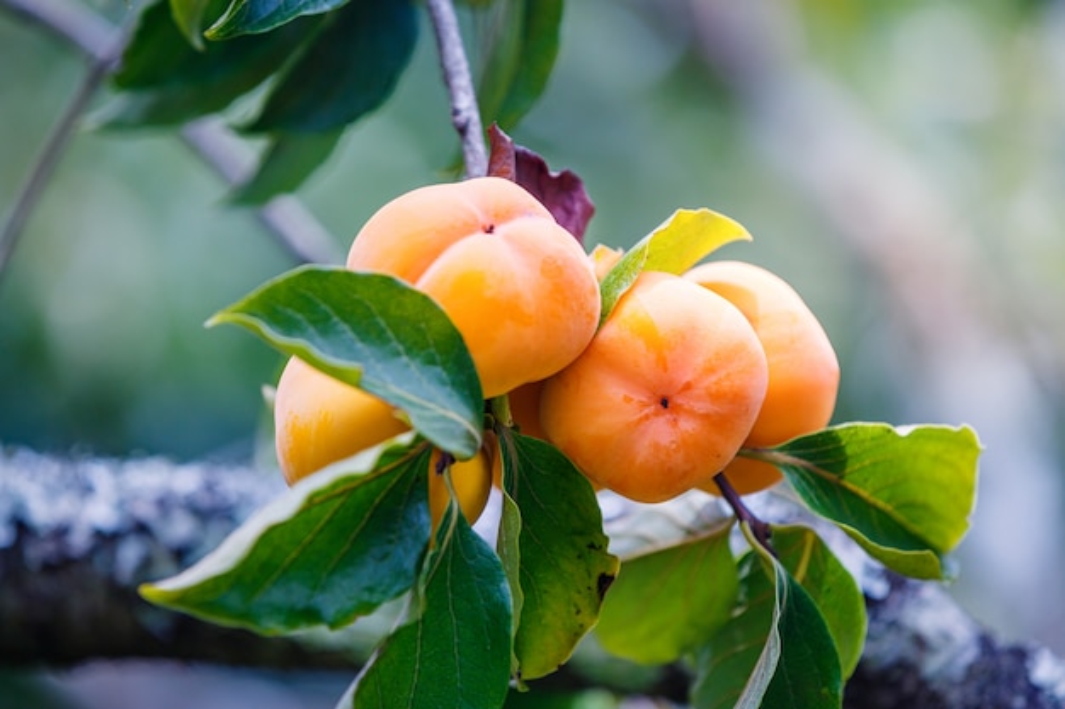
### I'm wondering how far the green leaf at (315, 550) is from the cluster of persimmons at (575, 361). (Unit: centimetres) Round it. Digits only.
9

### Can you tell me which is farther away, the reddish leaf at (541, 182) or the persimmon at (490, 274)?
reddish leaf

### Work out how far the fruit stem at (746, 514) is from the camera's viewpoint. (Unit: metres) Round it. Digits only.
0.54

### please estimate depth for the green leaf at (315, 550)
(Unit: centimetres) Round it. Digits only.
46

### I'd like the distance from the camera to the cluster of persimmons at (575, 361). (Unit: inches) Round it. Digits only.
19

